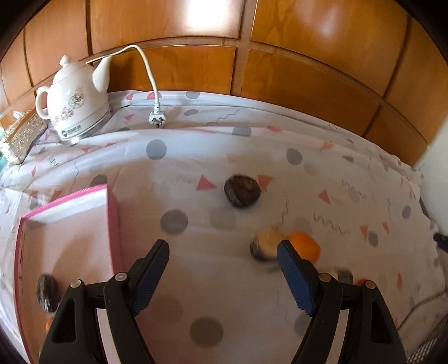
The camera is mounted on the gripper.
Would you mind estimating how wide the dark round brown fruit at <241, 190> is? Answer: 4.0 centimetres
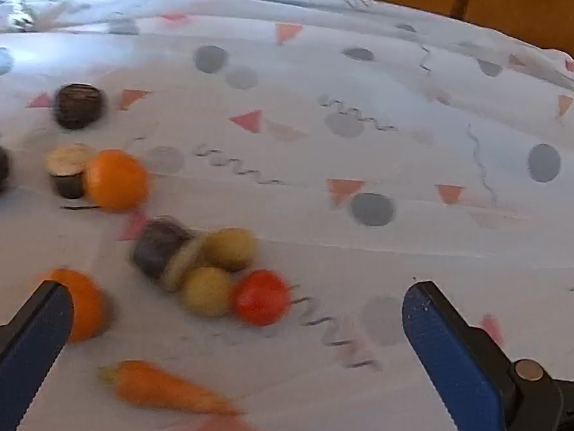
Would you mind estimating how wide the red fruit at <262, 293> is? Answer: 2.9 centimetres
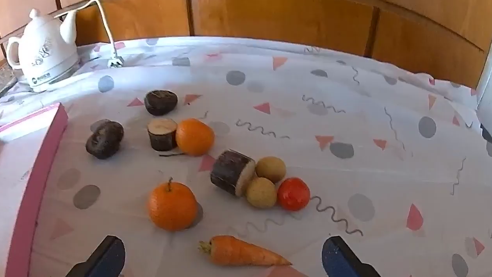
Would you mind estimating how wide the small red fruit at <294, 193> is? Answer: 2.6 centimetres
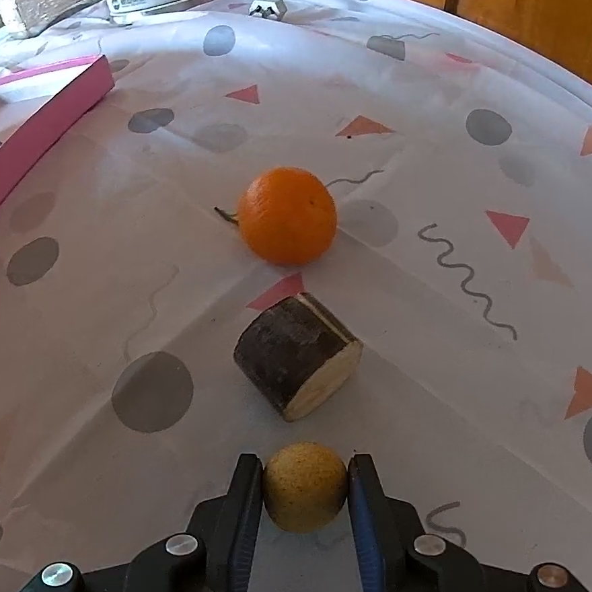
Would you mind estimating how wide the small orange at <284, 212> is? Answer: 3.9 centimetres
